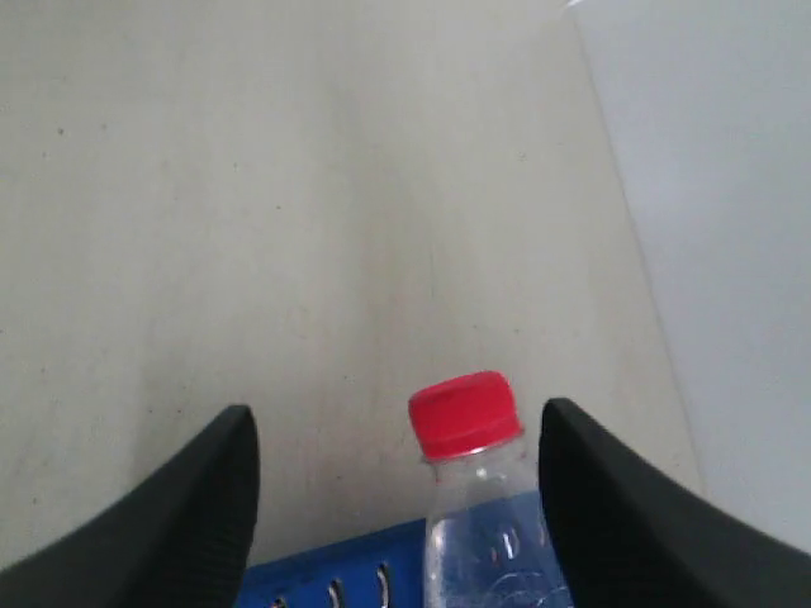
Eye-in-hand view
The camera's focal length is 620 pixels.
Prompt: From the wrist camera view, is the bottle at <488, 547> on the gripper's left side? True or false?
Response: False

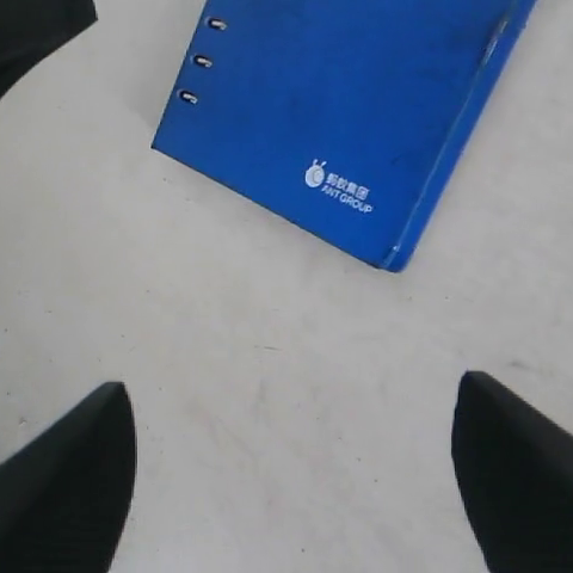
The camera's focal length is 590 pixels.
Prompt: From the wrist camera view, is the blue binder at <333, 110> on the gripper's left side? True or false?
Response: False

